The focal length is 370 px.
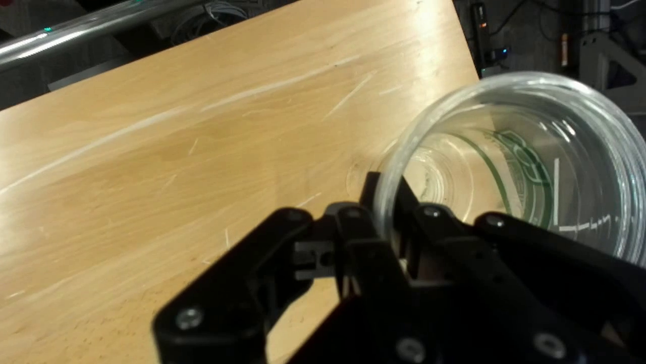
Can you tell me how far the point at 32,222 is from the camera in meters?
0.342

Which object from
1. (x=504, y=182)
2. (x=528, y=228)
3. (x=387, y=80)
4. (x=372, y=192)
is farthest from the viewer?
(x=387, y=80)

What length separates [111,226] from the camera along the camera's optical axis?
0.356 m

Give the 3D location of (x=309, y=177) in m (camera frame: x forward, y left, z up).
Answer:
(0.393, 0.016, 0.007)

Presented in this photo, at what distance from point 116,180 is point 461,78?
0.380 metres

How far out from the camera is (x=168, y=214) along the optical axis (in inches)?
14.42

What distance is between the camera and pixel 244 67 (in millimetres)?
375

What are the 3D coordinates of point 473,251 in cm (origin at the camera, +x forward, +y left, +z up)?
(9.9, -4.0, -1.8)

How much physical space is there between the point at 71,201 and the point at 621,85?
5.534 ft

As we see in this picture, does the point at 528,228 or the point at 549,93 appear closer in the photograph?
the point at 528,228

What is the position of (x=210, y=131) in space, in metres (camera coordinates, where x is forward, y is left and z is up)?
(0.370, 0.114, 0.052)

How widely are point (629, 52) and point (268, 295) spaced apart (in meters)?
1.682

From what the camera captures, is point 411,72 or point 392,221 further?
point 411,72

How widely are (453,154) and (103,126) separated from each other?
12.52 inches

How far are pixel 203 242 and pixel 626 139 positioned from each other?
1.118 feet

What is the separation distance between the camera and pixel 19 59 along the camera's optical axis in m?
0.351

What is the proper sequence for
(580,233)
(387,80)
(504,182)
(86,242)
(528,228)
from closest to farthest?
(528,228)
(580,233)
(504,182)
(86,242)
(387,80)

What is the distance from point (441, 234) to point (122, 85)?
34.8 cm

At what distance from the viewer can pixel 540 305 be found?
7.7 centimetres

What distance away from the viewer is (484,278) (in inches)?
3.46

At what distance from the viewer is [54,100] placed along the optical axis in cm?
34.1

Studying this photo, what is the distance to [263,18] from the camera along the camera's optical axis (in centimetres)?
37.6

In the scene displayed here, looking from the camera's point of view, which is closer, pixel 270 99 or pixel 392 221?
pixel 392 221
